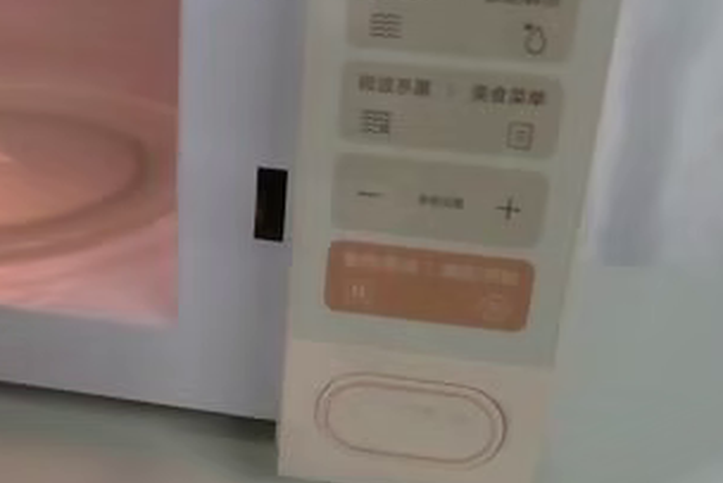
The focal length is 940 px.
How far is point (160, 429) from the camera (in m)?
0.341
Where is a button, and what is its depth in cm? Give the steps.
Position in the image: (405, 417)
Opposite edges: (317, 406), (505, 432)
Size in pixels = √((505 - 317)² + (432 - 406)²) = 190 px
True size ≈ 5.7 cm
Distance from the camera = focal length × true size / size in pixels = 940 × 5.7 / 190 = 28.2 cm
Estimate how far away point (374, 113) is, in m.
0.253
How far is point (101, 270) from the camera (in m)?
0.363
